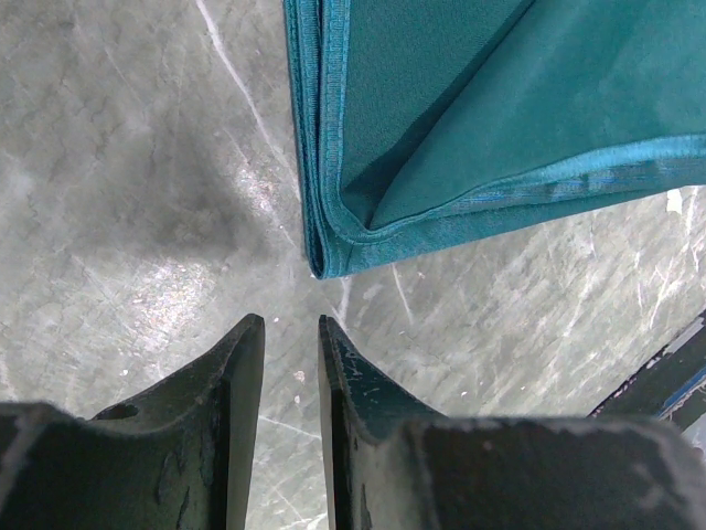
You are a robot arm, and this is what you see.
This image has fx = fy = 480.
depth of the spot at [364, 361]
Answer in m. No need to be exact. 0.10 m
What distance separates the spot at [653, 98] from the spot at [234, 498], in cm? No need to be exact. 23 cm
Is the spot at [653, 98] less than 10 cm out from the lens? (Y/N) N
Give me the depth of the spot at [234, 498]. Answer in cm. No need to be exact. 9 cm
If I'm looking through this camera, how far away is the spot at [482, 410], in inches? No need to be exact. 11 in
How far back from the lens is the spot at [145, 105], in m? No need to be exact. 0.13 m
